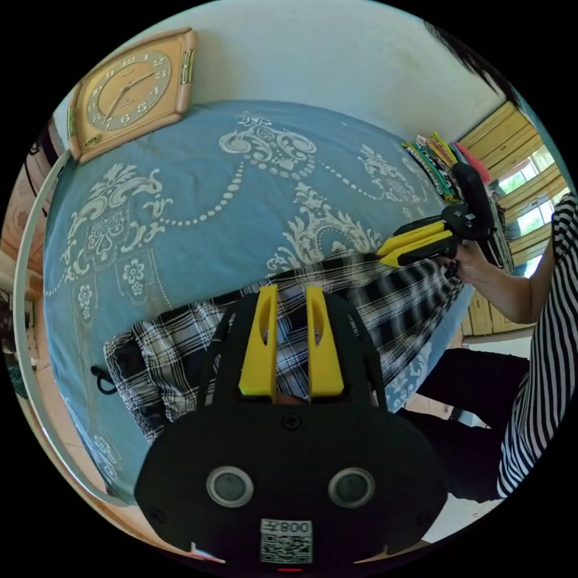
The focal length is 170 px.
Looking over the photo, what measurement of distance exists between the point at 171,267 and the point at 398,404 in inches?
16.94

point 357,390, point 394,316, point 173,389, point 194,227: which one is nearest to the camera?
point 357,390

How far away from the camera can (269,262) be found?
0.22 meters

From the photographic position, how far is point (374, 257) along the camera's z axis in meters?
0.27

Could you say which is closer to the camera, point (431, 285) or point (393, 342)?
point (393, 342)

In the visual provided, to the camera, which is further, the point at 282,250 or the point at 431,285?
the point at 431,285

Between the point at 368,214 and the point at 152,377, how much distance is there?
43.1 cm

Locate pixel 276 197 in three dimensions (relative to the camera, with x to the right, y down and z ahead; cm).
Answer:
(-2.3, -15.7, 24.7)

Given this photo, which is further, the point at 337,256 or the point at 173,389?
the point at 337,256

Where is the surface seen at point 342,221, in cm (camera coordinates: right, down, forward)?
(9.2, -12.9, 27.6)

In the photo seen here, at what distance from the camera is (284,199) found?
0.823ft

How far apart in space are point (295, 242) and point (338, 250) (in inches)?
2.89

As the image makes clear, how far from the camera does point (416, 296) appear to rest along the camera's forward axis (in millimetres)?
284

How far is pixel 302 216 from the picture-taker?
25.4 centimetres

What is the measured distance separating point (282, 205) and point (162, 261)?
193mm

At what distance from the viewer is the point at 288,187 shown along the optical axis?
25.9cm

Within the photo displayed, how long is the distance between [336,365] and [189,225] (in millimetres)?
242

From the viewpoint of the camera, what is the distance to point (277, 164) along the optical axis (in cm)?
26.5

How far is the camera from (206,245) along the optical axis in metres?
0.20

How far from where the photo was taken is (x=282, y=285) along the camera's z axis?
0.666 ft

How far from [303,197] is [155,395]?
0.35 metres

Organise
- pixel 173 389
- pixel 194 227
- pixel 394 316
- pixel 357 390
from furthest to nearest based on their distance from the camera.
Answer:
pixel 394 316, pixel 194 227, pixel 173 389, pixel 357 390

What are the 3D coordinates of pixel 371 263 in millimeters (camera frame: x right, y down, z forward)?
(136, -52, 261)
